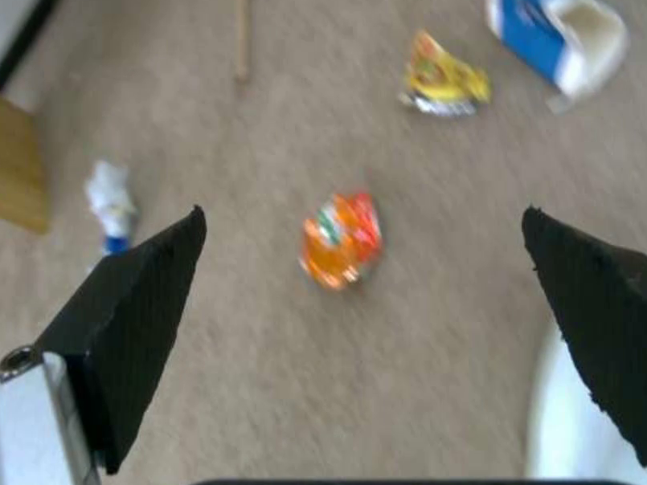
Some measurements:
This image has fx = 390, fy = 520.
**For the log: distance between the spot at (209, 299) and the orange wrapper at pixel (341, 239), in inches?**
9.0 inches

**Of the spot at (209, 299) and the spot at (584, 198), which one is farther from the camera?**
The spot at (209, 299)

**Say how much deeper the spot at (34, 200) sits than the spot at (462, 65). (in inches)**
16.4 inches

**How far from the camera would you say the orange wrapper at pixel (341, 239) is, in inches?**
17.0 inches

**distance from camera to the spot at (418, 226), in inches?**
16.8 inches

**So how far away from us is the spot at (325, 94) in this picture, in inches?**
21.2 inches

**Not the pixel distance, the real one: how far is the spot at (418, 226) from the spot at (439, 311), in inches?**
2.9 inches

